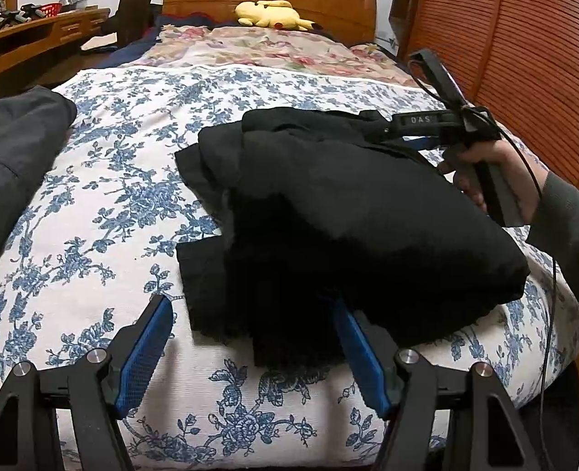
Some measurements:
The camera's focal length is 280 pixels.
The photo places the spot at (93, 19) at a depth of 98.5 centimetres.
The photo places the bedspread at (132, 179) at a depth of 23.8 centimetres.
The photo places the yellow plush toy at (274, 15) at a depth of 124.2 centimetres.
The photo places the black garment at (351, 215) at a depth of 10.1 centimetres.
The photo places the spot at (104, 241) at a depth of 16.9 centimetres.
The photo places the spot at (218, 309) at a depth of 13.2 centimetres.
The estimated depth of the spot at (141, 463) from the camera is 8.4 centimetres.
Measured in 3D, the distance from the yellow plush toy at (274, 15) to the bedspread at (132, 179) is 156.3 centimetres.
